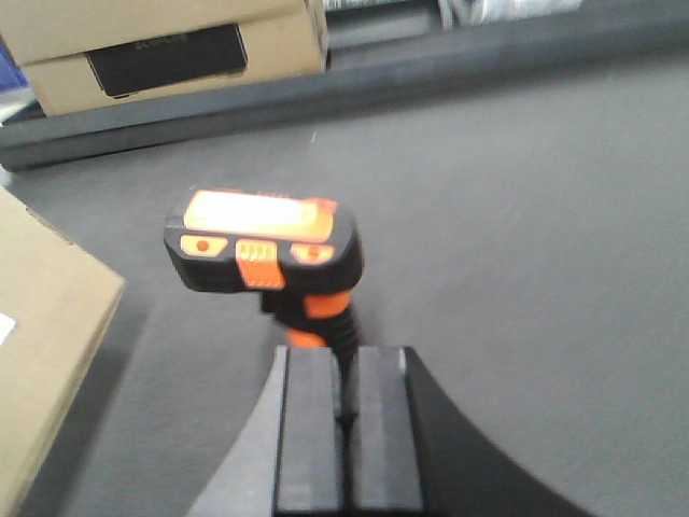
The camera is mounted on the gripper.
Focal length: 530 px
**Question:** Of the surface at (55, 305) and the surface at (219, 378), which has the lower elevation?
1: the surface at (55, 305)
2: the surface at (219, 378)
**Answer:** 2: the surface at (219, 378)

